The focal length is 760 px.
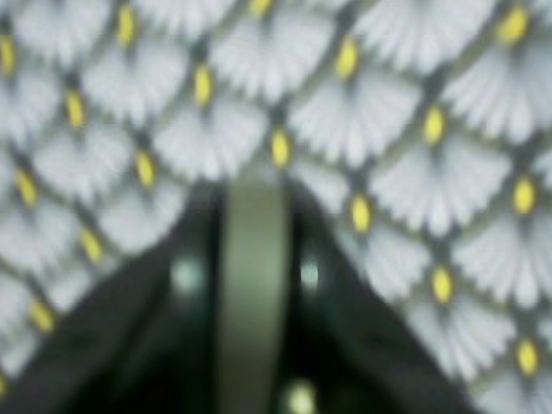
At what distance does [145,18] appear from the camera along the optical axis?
20.7 centimetres

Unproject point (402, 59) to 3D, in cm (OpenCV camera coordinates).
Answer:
(3.0, -3.5, 18.7)

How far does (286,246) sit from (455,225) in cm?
9.6

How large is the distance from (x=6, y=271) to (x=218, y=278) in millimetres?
150

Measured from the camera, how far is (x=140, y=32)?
0.207 metres

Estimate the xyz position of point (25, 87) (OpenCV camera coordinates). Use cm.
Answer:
(-7.3, -3.4, 21.9)

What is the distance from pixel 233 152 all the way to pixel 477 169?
0.061m

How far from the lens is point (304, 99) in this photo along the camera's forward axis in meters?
0.195

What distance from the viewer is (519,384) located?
0.183 metres

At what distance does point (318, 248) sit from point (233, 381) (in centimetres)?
2.0

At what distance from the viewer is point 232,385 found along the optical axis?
9.7 cm

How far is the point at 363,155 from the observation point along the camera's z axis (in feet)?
0.627

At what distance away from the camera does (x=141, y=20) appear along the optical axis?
0.207 metres

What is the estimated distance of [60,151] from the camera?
21.7cm

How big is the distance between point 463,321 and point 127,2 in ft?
0.399

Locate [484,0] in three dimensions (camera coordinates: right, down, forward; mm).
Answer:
(47, -47, 181)

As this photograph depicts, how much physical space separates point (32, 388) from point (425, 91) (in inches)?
5.29

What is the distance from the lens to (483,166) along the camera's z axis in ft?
0.600
